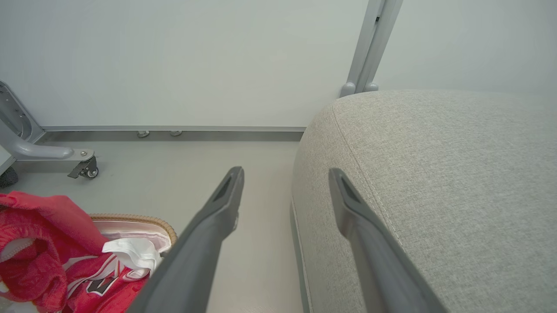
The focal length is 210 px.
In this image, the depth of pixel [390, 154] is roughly 24.1 centimeters.
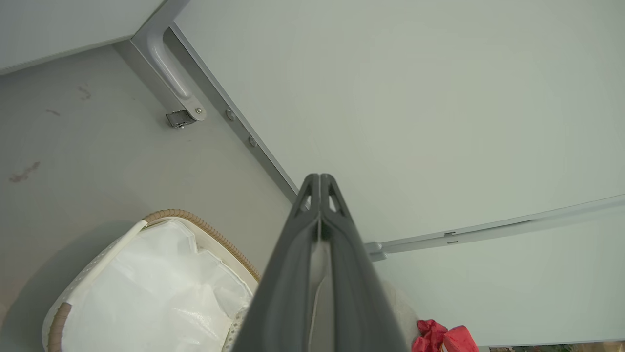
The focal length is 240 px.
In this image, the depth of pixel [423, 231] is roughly 84.2 centimeters.
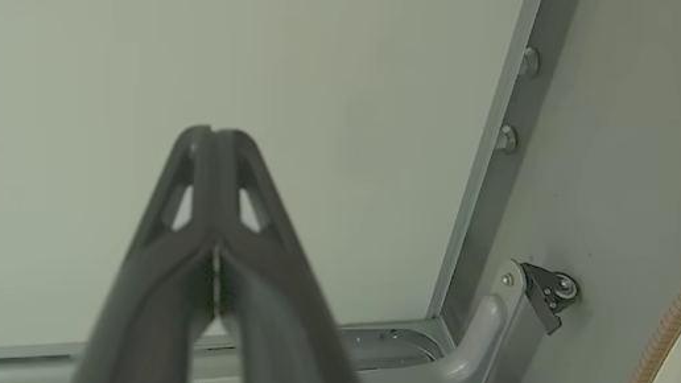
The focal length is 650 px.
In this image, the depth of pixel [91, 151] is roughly 70.8 centimeters.
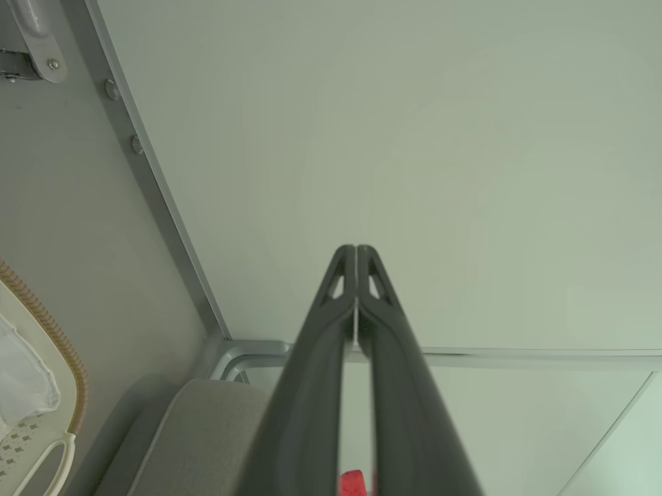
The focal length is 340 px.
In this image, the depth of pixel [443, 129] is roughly 54.1 centimeters.
